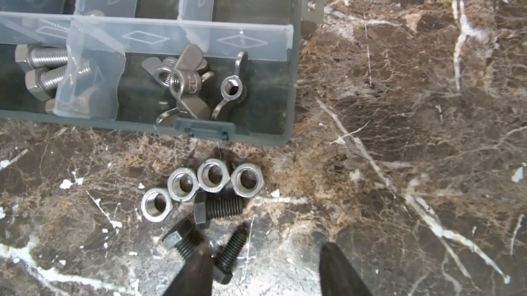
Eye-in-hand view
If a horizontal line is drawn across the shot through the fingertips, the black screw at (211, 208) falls above it.
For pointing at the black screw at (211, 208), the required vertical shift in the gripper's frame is down.
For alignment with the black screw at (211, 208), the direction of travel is left.
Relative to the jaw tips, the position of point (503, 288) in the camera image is lower.
